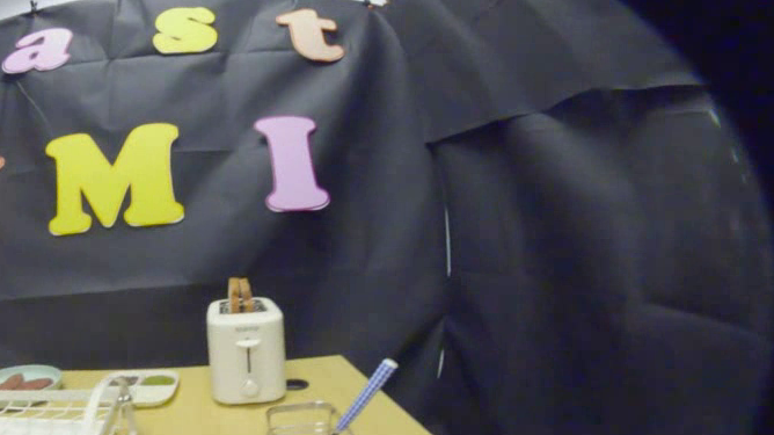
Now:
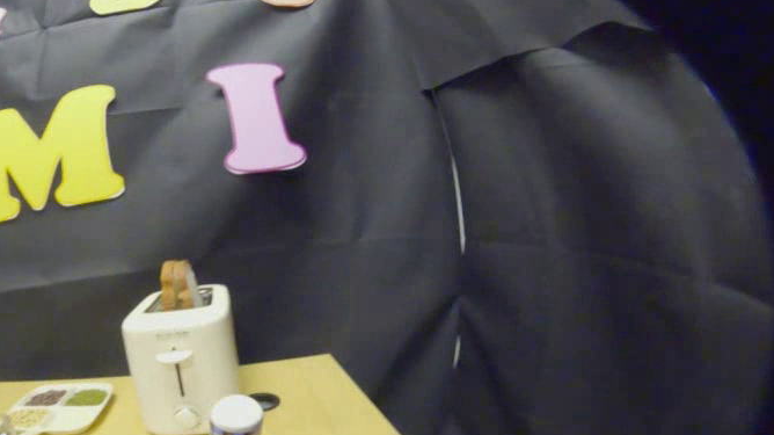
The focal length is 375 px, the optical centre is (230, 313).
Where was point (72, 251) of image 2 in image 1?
[137, 264]
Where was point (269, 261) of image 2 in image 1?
[296, 282]
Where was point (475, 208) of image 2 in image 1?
[461, 244]
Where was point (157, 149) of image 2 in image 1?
[211, 184]
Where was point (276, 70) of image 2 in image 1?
[310, 123]
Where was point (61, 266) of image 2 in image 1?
[126, 276]
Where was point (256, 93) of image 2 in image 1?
[293, 143]
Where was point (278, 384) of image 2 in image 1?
[307, 374]
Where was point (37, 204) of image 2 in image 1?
[107, 222]
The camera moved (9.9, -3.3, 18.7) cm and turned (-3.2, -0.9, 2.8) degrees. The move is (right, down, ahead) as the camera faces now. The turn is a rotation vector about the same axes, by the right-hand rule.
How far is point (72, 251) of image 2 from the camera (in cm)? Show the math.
In image 1: (137, 264)
Lens distortion: too large to triangulate
Depth by eye ≈ 71.0 cm
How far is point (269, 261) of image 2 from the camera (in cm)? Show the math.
In image 1: (296, 282)
Lens distortion: too large to triangulate
Depth by eye ≈ 75.2 cm
